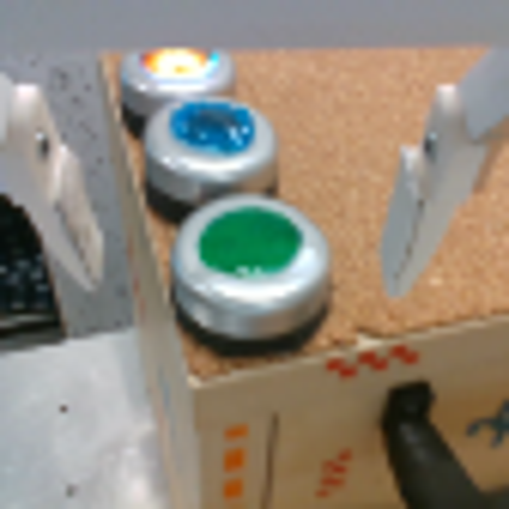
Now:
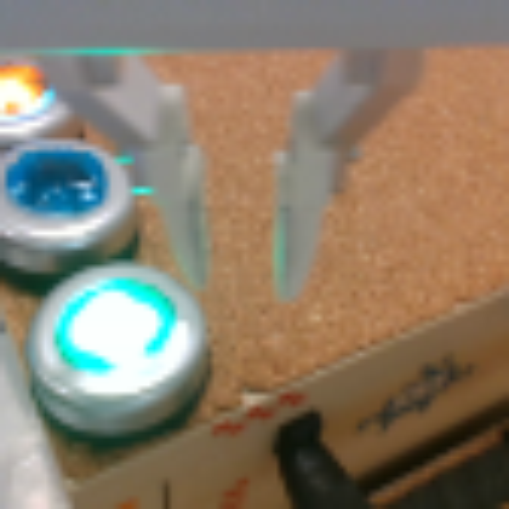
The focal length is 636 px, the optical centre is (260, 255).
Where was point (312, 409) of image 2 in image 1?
[424, 378]
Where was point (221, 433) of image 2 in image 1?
[333, 371]
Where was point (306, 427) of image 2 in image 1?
[416, 397]
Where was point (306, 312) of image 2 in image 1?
[426, 274]
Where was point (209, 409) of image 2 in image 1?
[324, 340]
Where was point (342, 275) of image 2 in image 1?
[467, 249]
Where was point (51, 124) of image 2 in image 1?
[211, 89]
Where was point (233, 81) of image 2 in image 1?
[375, 81]
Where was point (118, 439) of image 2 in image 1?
[238, 346]
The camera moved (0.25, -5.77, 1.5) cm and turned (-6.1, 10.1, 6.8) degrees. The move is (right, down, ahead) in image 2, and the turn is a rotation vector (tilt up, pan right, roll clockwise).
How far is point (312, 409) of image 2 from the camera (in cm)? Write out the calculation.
Same point in image 1: (424, 378)
Lens distortion: small
Without the rotation = (424, 378) rotated by (6.1, -10.1, -6.8) degrees = (316, 293)
Shift in y = 293 - 409 = -116 px
Pixels from centre = 293 - 255 = 38 px
Depth = (focal length · move down - pixels from centre · move ahead) / shift = (636 · (-5.77) - 38 · 1.5) / (-116) = (-3669.72 - 57) / (-116) = -3726.72 / (-116) = 32.1 cm
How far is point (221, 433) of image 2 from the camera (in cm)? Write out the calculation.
Same point in image 1: (333, 371)
Lens distortion: small
Without the rotation = (333, 371) rotated by (6.1, -10.1, -6.8) degrees = (229, 299)
Shift in y = 299 - 433 = -134 px
Pixels from centre = 299 - 255 = 44 px
Depth = (focal length · move down - pixels from centre · move ahead) / shift = (636 · (-5.77) - 44 · 1.5) / (-134) = (-3669.72 - 66) / (-134) = -3735.72 / (-134) = 27.9 cm
